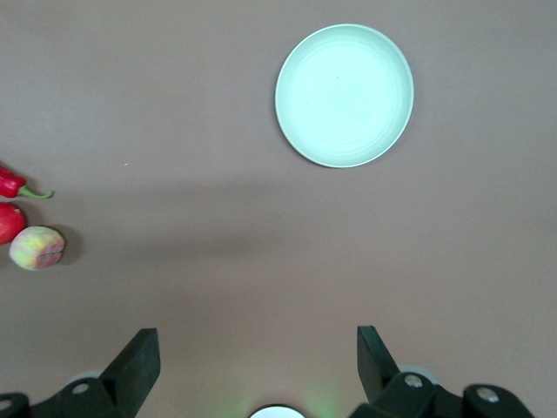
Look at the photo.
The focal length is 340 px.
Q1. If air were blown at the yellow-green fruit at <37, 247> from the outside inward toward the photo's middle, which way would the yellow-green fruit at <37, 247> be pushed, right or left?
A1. right

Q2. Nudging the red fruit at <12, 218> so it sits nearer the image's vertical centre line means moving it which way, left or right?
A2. right

